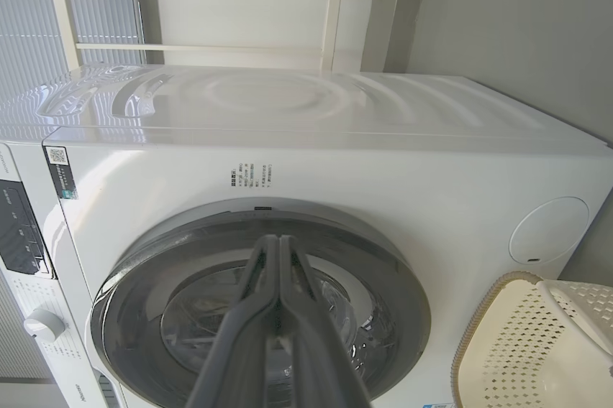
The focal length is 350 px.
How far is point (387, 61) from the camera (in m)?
0.99
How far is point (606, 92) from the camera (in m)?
0.43
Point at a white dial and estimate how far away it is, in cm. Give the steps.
Position in the image: (42, 324)
Edges: (31, 313), (56, 338)
Apparent span = √((56 − 31)² + (338 − 313)²) = 35 px
True span ≈ 5.1 cm
Distance = focal length × true span ÷ apparent span = 350 × 5.1 ÷ 35 = 51.0 cm
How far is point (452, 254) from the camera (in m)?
0.45
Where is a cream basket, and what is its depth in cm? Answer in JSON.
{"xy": [580, 376], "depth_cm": 47.3}
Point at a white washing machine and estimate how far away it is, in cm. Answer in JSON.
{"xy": [135, 169], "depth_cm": 38.3}
